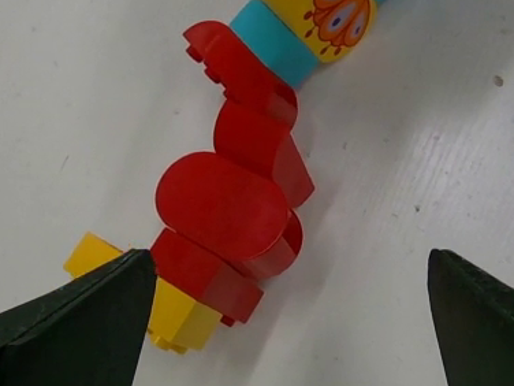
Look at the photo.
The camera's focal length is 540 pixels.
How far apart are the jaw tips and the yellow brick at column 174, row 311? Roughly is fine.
3 inches.
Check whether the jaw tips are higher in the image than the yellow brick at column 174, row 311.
Yes.
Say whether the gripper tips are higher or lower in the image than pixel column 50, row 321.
Higher.
